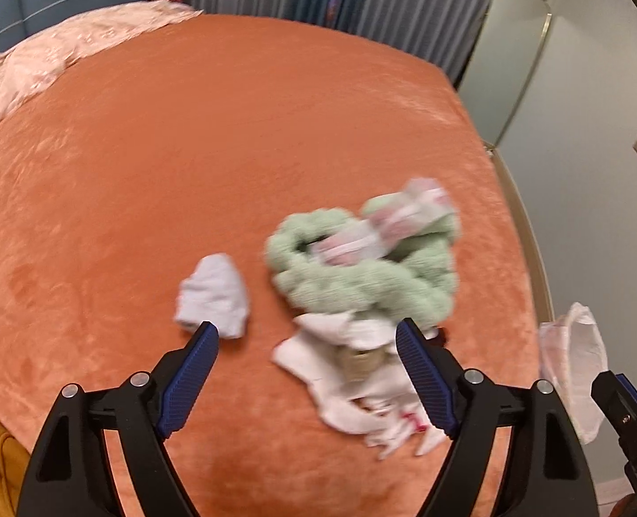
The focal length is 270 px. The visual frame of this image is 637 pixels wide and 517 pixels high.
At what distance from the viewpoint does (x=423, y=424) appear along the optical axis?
197mm

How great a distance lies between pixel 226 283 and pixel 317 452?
0.164 meters

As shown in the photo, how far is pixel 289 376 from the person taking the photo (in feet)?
0.725

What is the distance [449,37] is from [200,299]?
201.6 centimetres

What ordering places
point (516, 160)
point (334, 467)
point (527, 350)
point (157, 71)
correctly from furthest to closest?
1. point (516, 160)
2. point (157, 71)
3. point (527, 350)
4. point (334, 467)

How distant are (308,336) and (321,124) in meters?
0.373

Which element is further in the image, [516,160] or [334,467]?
[516,160]

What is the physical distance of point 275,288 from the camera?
10.40 inches

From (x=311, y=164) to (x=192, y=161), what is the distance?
0.562ft

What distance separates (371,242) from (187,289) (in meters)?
0.159

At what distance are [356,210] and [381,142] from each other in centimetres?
19.5

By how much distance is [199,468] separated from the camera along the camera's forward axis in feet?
0.514

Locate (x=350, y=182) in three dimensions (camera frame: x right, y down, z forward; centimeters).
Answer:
(4.5, -10.7, 37.3)

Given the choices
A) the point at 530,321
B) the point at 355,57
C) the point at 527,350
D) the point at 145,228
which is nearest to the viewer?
the point at 145,228

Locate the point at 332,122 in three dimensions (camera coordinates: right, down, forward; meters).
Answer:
(0.029, -0.250, 0.458)

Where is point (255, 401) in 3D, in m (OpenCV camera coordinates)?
(-0.051, 0.120, 0.203)

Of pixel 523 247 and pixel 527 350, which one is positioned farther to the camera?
pixel 523 247

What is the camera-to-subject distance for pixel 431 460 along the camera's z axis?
0.196 m

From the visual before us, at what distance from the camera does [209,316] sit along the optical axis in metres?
0.198

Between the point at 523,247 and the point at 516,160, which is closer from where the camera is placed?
the point at 523,247

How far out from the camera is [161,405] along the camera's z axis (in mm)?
62

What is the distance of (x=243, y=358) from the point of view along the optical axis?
0.221m

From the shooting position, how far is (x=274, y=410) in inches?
7.94
